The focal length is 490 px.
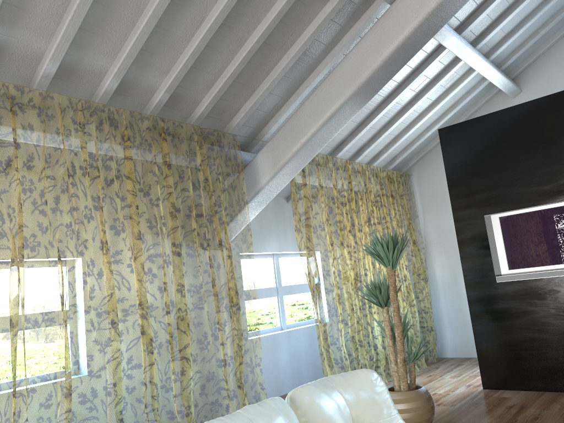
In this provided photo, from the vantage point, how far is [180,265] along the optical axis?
1271 centimetres

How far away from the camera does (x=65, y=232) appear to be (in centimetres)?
768

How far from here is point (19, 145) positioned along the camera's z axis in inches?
298

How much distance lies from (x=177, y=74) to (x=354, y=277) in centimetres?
1352

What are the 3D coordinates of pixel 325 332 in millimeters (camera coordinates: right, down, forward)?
(1309, 3676, 14783)

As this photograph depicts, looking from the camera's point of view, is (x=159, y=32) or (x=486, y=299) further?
(x=486, y=299)

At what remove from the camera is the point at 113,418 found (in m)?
7.44

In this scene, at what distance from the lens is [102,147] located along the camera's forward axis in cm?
860

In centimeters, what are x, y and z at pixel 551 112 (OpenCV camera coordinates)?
(242, -89, 439)

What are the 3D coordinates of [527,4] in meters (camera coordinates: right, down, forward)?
(2.54, -2.14, 5.05)

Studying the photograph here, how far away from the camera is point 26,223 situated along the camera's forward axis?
26.1ft

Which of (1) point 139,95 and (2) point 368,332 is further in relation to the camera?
(2) point 368,332

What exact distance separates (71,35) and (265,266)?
3556mm

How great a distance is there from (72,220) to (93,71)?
519cm

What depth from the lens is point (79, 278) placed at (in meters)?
8.08

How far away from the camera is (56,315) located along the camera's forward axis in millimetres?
7849

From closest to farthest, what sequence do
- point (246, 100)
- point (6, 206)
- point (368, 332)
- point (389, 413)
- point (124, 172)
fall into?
point (389, 413)
point (246, 100)
point (6, 206)
point (124, 172)
point (368, 332)

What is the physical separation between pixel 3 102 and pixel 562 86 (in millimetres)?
8216

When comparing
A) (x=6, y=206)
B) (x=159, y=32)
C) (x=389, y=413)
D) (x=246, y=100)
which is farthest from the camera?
(x=6, y=206)

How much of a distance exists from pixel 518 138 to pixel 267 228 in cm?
282

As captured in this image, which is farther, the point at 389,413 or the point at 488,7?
the point at 488,7

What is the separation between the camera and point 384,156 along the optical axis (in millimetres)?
6326

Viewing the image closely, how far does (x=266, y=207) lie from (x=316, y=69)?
6.56 feet
